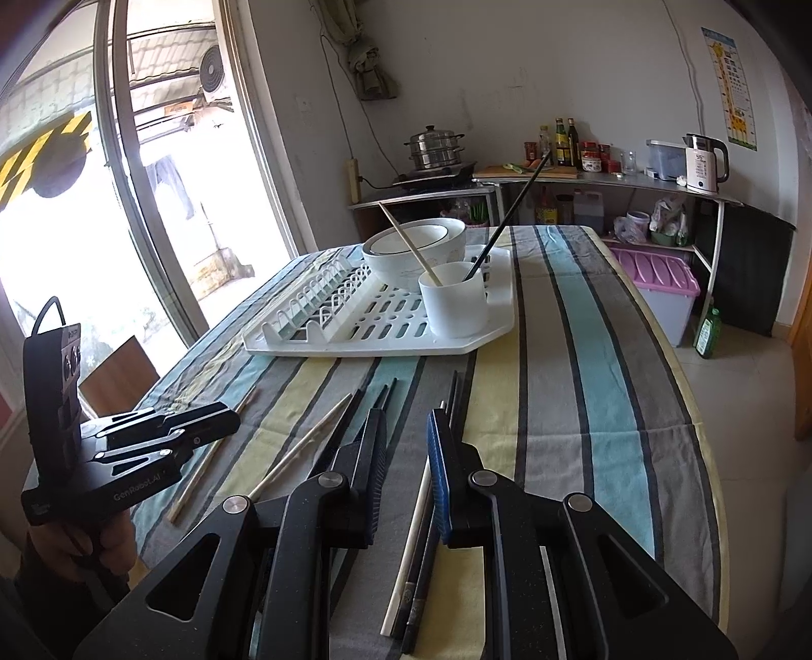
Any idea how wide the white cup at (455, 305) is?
around 6.3 centimeters

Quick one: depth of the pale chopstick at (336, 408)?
around 29.2 centimeters

